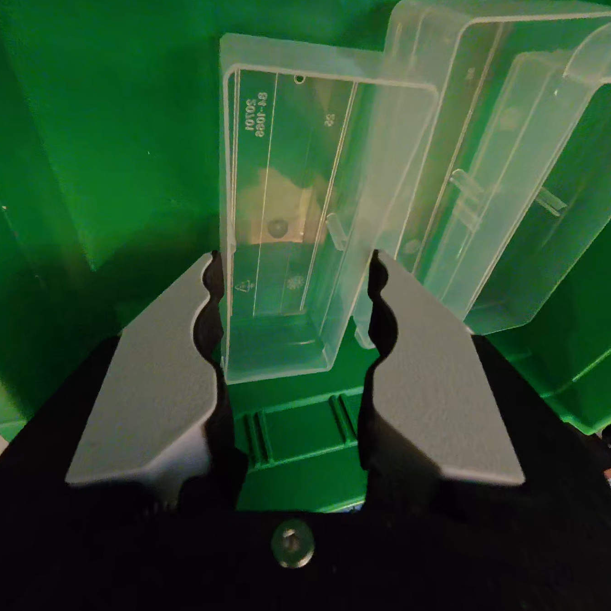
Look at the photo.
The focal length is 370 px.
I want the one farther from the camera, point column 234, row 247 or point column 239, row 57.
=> Point column 234, row 247 is further away.
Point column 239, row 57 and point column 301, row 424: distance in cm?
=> It comes to 16.1 centimeters.
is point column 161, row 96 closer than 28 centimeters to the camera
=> yes
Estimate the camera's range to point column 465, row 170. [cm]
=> Roughly 15.4 centimeters from the viewpoint.
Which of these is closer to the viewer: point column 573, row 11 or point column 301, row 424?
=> I'd say point column 573, row 11.
